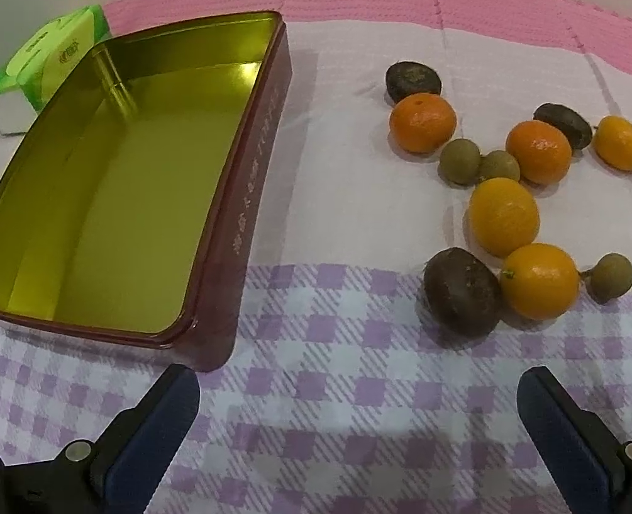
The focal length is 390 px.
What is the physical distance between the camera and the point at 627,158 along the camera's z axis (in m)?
0.19

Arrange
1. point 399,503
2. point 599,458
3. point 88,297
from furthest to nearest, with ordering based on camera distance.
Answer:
point 88,297, point 399,503, point 599,458

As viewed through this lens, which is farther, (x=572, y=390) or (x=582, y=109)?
(x=582, y=109)

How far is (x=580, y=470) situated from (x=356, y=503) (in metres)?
0.10

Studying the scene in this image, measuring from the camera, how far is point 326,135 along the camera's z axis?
23.5 centimetres

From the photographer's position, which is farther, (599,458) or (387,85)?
(387,85)

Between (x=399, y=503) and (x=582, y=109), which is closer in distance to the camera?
(x=399, y=503)

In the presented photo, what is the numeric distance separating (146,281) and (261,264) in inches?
2.65

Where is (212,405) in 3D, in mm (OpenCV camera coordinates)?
(-49, 68, 166)

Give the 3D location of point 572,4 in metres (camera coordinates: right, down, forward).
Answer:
(0.301, -0.311, 0.317)

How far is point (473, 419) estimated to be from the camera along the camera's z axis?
5.86 inches

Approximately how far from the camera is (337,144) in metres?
0.23

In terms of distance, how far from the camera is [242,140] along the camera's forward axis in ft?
0.58

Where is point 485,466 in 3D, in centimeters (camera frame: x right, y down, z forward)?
(7.1, 9.1, 13.8)

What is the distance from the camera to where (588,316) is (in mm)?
164

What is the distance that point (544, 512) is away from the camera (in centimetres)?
12.1

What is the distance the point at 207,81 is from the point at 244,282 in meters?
0.18

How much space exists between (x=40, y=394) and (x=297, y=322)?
162 mm

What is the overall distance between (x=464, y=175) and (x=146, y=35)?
0.27 meters

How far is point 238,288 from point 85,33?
32.8cm

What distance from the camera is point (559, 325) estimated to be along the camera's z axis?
164 mm

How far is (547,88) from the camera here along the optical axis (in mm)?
247

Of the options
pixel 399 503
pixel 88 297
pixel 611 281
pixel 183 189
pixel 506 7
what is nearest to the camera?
pixel 399 503
